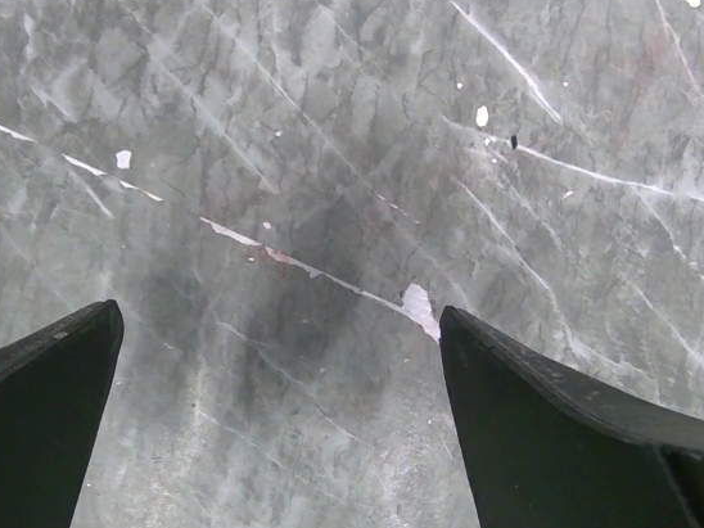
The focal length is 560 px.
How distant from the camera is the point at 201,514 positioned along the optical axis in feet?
0.666

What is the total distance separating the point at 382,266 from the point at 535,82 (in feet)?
0.324

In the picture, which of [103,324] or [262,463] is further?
[262,463]

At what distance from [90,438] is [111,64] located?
148mm

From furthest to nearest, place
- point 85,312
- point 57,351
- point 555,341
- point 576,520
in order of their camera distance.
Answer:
point 555,341
point 85,312
point 57,351
point 576,520

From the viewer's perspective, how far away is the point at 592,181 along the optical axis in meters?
0.232

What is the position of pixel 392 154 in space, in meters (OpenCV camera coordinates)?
(0.015, -0.043, 0.221)

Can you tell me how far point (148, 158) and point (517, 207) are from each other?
5.77 inches

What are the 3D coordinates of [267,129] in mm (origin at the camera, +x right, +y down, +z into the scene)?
(-33, -53, 215)

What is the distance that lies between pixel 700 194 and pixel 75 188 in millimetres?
251

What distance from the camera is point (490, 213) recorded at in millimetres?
225

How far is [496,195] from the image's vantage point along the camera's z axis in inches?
8.90

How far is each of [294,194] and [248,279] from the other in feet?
0.123

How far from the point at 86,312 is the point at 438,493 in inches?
5.94

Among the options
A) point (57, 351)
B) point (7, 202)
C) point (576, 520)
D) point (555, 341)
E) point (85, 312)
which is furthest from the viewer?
point (555, 341)

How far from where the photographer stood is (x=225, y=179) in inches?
8.32

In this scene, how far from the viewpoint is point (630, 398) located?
9.1 centimetres

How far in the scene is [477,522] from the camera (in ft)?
0.715

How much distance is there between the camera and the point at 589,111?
23.4 cm

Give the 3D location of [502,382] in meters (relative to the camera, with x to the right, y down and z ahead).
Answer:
(0.028, 0.022, 0.108)

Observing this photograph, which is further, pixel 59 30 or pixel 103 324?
pixel 59 30

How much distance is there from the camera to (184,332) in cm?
20.6

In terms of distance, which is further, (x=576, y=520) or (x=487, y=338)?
(x=487, y=338)
